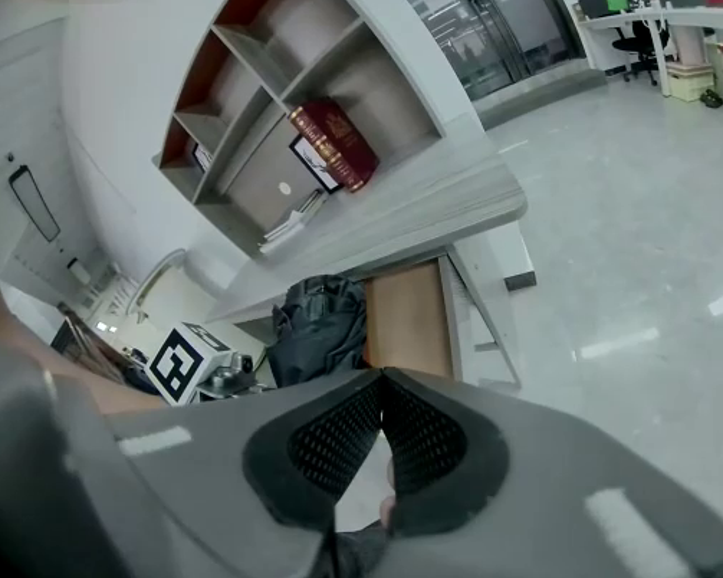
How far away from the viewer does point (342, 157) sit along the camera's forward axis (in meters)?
0.429

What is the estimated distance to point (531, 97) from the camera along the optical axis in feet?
5.079

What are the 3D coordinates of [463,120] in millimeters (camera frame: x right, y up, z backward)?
(219, 369, -358)

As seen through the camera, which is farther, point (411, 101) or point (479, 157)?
point (411, 101)

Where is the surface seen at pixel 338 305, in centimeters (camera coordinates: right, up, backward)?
(-2.2, -1.6, -20.7)

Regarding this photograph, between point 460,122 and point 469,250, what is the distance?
310 mm

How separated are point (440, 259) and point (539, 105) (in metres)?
3.096

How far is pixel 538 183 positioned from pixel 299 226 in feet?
4.783

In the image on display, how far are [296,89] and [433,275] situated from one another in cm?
50.9

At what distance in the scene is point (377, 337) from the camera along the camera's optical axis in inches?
15.17

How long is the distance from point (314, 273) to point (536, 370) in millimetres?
798

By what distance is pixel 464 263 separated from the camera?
25.3 cm

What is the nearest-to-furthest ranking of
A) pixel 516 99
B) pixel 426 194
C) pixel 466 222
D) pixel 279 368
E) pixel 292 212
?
pixel 466 222
pixel 279 368
pixel 426 194
pixel 292 212
pixel 516 99

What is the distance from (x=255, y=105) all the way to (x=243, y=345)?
1244mm

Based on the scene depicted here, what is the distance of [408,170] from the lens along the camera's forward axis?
1.150 feet

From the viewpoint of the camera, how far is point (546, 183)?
3.187ft

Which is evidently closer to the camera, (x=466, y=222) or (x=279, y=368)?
(x=466, y=222)

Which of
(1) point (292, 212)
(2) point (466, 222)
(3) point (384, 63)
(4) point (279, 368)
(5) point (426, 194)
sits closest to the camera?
(2) point (466, 222)

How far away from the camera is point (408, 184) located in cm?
30.3

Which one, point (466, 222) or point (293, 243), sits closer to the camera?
point (466, 222)

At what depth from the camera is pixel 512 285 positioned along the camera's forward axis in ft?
2.602

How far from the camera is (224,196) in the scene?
84.1 cm

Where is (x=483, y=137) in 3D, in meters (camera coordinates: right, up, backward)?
(0.179, 0.224, -0.244)
